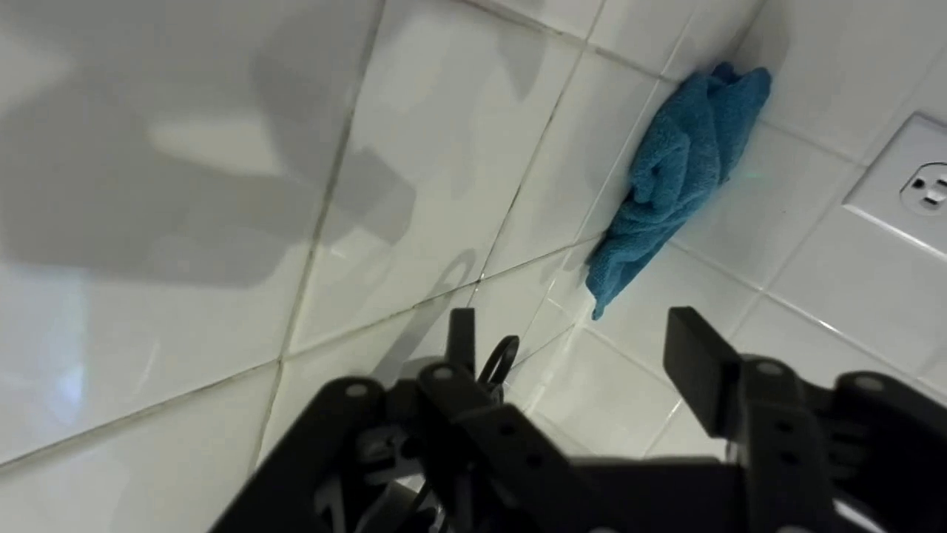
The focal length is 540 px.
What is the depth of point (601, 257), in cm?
39.3
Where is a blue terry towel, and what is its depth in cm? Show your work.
Position in the image: (689, 154)
Opposite edges: (608, 303), (733, 70)
Apparent size = √((733 - 608)² + (303 - 70)²) = 264 px
Actual size ≈ 18.7 cm
Depth = focal length · actual size / apparent size = 540 · 18.7 / 264 = 38.2 cm
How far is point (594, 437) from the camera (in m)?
0.527
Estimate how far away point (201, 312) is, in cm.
12.7
